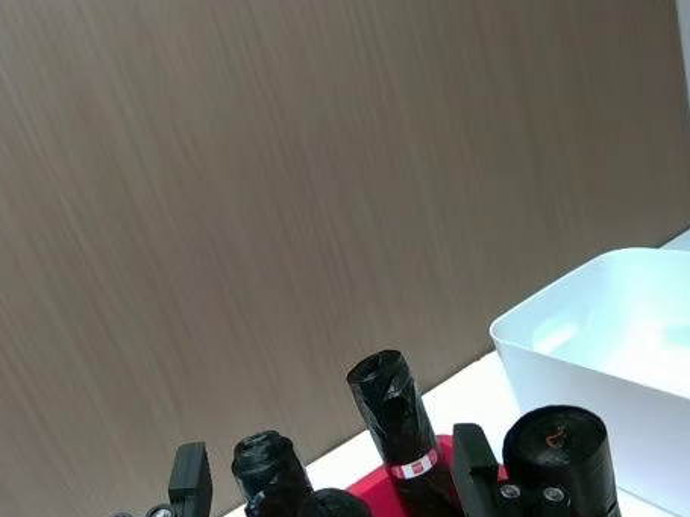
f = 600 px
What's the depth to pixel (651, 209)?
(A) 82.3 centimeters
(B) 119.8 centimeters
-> A
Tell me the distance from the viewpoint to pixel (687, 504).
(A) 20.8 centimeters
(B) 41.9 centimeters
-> B
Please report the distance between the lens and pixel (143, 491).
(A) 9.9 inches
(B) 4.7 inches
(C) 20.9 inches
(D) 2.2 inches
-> C
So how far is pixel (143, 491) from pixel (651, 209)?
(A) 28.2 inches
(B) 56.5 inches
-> A
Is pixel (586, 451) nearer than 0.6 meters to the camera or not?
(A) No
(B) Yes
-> B
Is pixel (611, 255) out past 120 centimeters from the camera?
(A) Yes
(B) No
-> B
